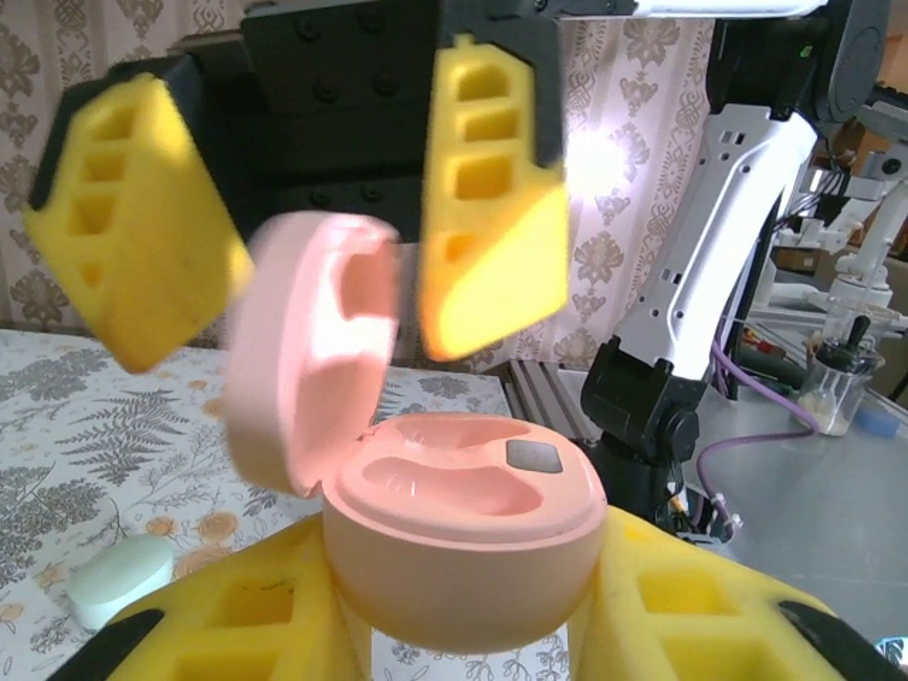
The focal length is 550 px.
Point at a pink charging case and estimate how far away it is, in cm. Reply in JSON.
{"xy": [461, 532], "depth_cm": 6.1}
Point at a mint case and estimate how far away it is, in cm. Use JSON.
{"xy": [121, 575], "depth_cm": 32.5}
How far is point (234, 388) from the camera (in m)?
0.063
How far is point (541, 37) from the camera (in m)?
0.112
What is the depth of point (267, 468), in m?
0.069
